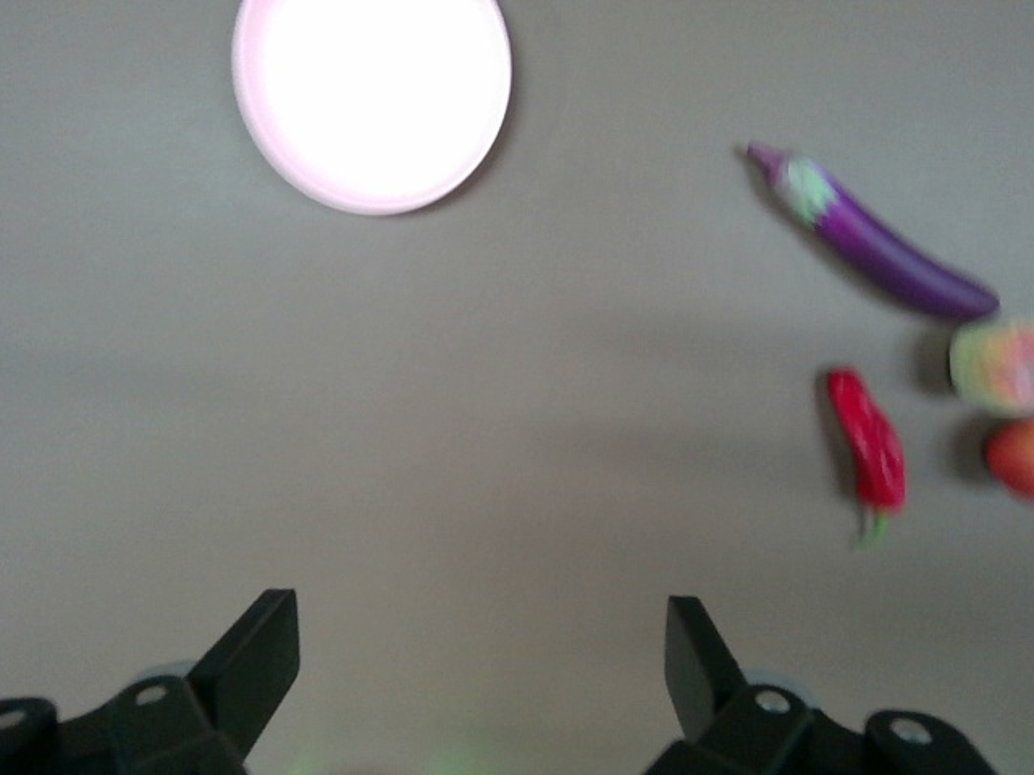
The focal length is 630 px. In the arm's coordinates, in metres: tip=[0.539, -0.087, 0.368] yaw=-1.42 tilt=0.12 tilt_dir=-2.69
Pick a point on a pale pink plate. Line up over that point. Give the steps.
Pale pink plate: at (372, 97)
Going straight down, the gripper lands at: (493, 379)
Gap right in the image ≈ -0.085 m
Gap up in the image ≈ 0.221 m
Image right, in the arm's axes = (cos(yaw), sin(yaw)) = (cos(-1.42), sin(-1.42)) = (0.150, -0.989)
Image up, in the arm's axes = (-sin(yaw), cos(yaw)) = (0.989, 0.150)
Move = gap right * image right + gap up * image up = -0.085 * (0.150, -0.989) + 0.221 * (0.989, 0.150) = (0.206, 0.117) m
Goal = tip + move = (0.539, -0.087) + (0.206, 0.117) = (0.745, 0.030) m
Distance to move = sqrt(0.206^2 + 0.117^2) = 0.237 m
Already lined up (within 0.02 m)? 0.237 >= 0.02, so no
